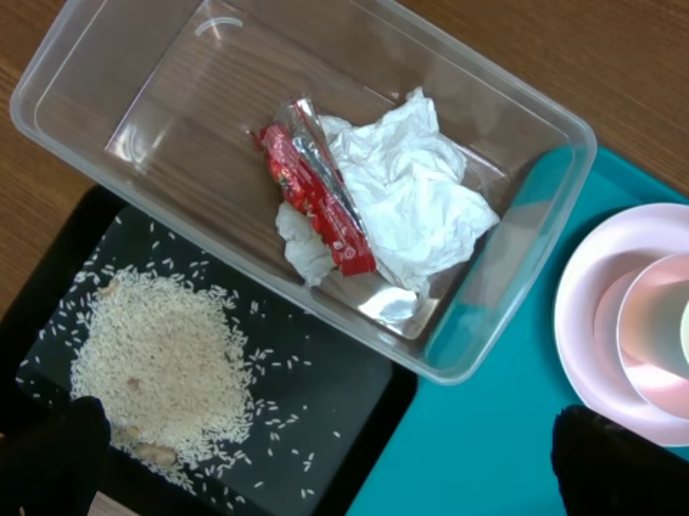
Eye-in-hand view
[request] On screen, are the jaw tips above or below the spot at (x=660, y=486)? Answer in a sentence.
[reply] In the shot, the jaw tips are above the spot at (x=660, y=486).
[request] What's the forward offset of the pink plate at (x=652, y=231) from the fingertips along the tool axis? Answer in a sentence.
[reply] Ignoring sideways offset, the pink plate at (x=652, y=231) is ahead of the fingertips along the tool axis by 10.8 inches.
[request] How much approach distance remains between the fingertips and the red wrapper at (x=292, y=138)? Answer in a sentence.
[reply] Ignoring sideways offset, the red wrapper is ahead of the fingertips along the tool axis by 10.1 inches.
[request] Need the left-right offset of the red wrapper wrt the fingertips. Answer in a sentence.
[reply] For the fingers to line up with the red wrapper, the hand should shift 1.1 inches to the left.
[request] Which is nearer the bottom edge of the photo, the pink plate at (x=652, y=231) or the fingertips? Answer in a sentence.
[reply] The fingertips are closer to the bottom edge than the pink plate at (x=652, y=231).
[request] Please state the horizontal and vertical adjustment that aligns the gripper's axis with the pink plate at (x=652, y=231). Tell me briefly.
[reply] You'd move 10.1 inches to the right and 2.8 inches down.
